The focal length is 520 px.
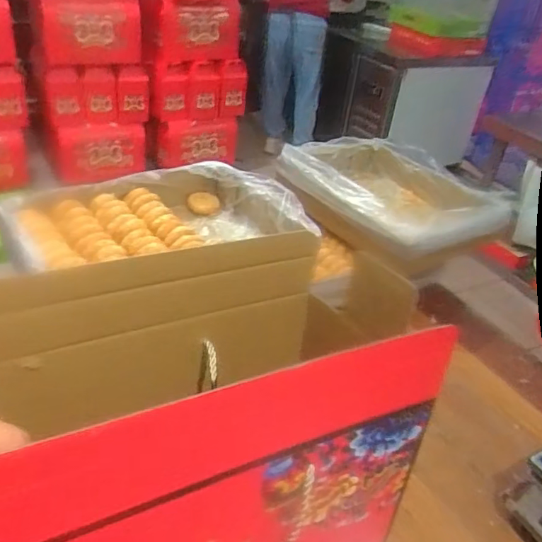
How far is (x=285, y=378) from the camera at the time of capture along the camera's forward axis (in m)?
0.259

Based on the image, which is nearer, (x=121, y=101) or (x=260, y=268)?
(x=260, y=268)

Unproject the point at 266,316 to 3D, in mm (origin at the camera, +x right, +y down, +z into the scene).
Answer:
(-4, 38, 430)

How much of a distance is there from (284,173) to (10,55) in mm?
1772

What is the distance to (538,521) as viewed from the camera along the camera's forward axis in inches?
26.93

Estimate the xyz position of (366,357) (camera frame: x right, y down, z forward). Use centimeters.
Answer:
(5.3, 4.8, 28.4)

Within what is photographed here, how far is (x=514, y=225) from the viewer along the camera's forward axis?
103.07 inches

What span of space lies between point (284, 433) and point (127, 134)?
2.679m

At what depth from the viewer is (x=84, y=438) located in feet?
0.696

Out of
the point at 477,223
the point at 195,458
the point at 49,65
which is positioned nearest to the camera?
the point at 195,458

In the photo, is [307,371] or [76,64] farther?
[76,64]

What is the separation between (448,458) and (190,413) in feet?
2.241

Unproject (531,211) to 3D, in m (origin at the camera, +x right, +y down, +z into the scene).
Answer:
(1.273, -0.289, 2.527)

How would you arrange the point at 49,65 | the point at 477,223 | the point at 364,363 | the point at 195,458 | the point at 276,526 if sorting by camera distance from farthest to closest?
the point at 49,65 → the point at 477,223 → the point at 276,526 → the point at 364,363 → the point at 195,458

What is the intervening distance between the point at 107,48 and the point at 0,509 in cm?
251.3

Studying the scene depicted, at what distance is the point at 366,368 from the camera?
28.9 cm

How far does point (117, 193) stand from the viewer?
0.980 m

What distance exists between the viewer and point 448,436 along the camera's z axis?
83.1cm

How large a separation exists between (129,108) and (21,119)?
0.513 m

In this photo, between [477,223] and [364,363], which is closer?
[364,363]

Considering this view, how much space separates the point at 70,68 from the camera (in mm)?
2439

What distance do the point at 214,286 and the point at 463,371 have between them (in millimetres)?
714

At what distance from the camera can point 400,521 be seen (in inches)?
27.96
